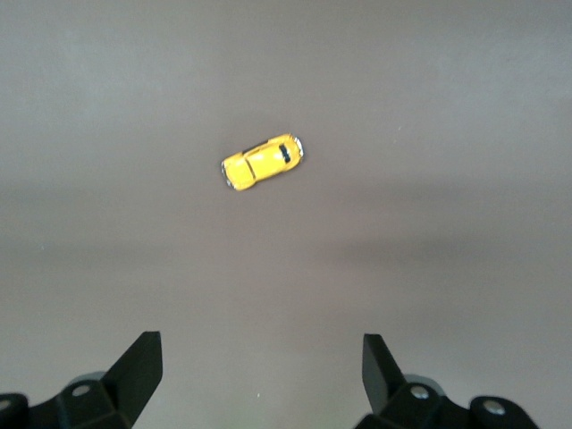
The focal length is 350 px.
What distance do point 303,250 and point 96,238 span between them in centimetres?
31.2

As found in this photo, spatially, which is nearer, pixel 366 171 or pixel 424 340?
pixel 366 171

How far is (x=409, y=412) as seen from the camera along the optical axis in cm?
9.5

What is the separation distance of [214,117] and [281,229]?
0.606ft

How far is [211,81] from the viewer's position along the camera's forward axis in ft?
1.515

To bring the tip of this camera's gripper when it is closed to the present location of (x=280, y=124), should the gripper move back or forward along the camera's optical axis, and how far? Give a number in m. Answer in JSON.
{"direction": "forward", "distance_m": 0.314}

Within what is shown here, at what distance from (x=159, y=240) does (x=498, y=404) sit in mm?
493

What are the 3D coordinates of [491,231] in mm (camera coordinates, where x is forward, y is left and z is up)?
(519, -306, -24)

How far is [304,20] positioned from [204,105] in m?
0.172

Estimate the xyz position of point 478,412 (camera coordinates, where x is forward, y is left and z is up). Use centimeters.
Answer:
(9.4, -5.3, -5.4)

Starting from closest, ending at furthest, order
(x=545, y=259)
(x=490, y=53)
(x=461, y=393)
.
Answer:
(x=490, y=53)
(x=545, y=259)
(x=461, y=393)

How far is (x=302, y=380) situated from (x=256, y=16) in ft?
1.830

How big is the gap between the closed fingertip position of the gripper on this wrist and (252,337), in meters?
0.424

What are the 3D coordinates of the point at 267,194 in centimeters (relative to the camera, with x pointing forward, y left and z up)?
(50.3, 3.0, 3.1)

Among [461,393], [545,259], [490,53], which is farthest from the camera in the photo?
[461,393]

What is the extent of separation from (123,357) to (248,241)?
0.395m

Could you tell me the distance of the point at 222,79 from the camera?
46.1cm

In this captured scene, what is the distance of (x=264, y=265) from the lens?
531 millimetres

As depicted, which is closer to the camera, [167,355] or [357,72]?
[357,72]

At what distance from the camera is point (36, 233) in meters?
0.512

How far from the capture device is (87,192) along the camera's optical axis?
1.632ft

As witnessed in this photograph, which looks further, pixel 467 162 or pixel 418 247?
pixel 418 247

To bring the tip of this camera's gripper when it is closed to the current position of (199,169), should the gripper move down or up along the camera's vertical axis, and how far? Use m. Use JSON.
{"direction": "up", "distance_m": 0.126}

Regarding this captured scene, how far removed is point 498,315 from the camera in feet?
1.818

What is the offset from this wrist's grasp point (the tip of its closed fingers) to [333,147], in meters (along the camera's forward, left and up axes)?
(0.323, -0.075, 0.157)

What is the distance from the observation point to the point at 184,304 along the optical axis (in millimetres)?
546

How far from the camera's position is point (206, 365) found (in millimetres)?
575
